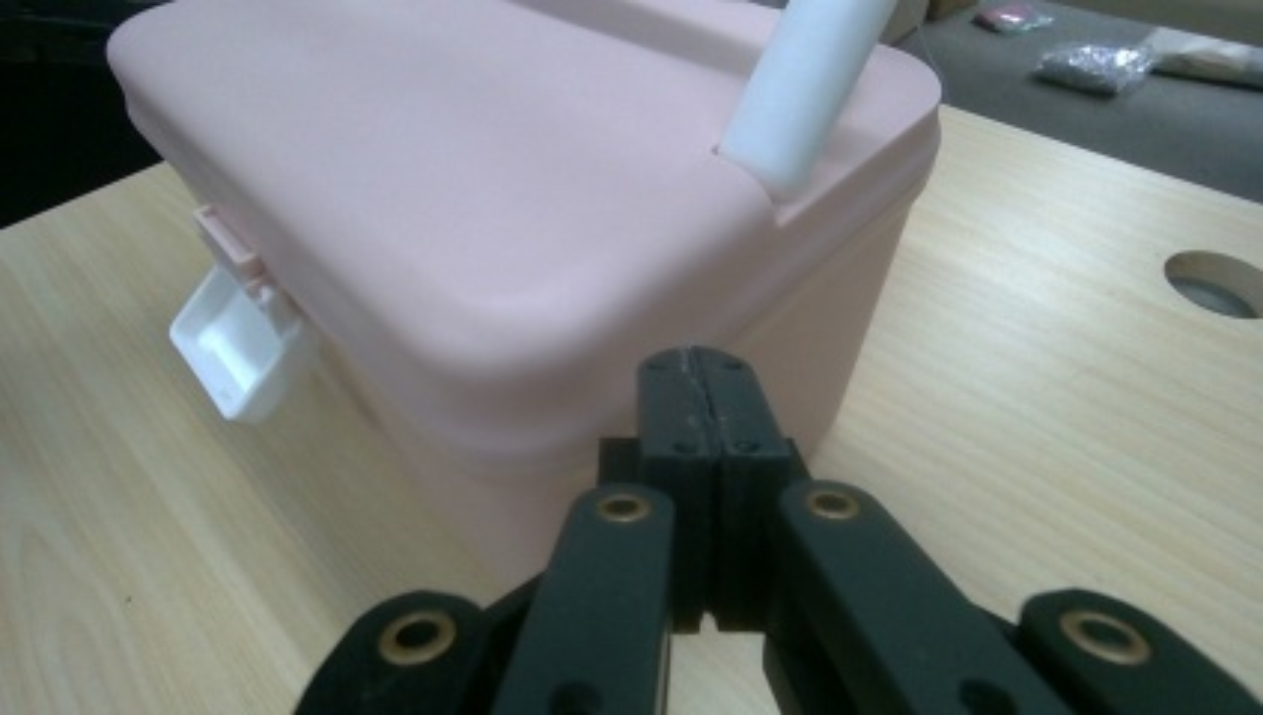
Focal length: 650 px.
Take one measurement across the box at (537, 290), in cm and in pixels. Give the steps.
Real size ≈ 18.9 cm
Edges: (207, 290), (877, 290)
Size in pixels = 877 - 207 = 670 px
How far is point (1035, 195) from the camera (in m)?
0.37
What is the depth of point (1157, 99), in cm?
168.0
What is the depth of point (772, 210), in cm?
13.4
